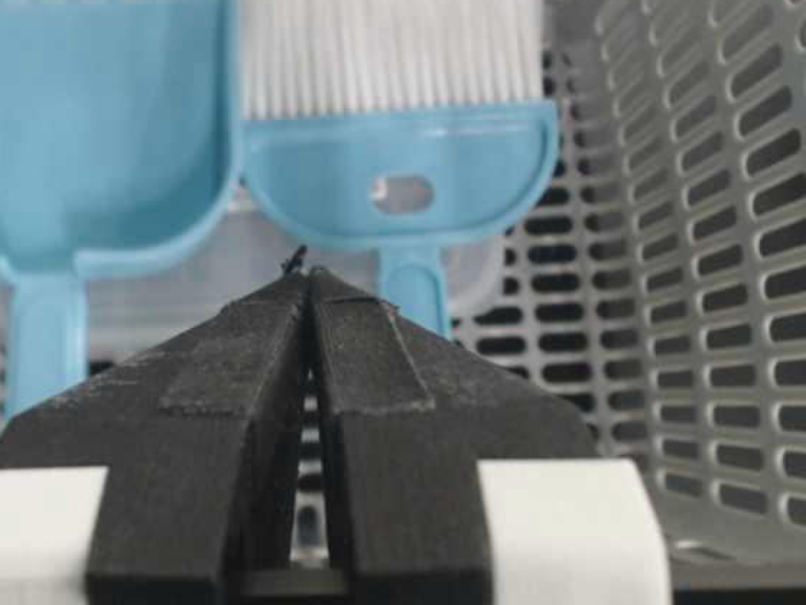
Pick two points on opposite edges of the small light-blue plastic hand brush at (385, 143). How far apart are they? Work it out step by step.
Real span ≈ 12.5 cm
Edges: (249, 153), (557, 131)
Apparent span = √((557 − 249)² + (153 − 131)²) = 309 px
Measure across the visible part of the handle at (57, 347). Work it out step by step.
Real span ≈ 2.7 cm
Edges: (8, 345), (86, 349)
Apparent span = √((86 − 8)² + (349 − 345)²) = 78 px
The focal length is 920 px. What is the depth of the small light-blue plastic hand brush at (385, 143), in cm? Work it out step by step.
Depth = focal length × real span ÷ apparent span = 920 × 12.5 ÷ 309 = 37.2 cm
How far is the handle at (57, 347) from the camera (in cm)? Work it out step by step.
Depth = focal length × real span ÷ apparent span = 920 × 2.7 ÷ 78 = 31.8 cm
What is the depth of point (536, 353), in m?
0.426
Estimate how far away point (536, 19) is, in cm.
39.1
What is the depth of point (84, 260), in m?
0.323
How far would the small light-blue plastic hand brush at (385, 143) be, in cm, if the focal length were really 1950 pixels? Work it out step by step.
Depth = focal length × real span ÷ apparent span = 1950 × 12.5 ÷ 309 = 78.9 cm
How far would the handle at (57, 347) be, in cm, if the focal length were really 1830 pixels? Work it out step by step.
Depth = focal length × real span ÷ apparent span = 1830 × 2.7 ÷ 78 = 63.3 cm
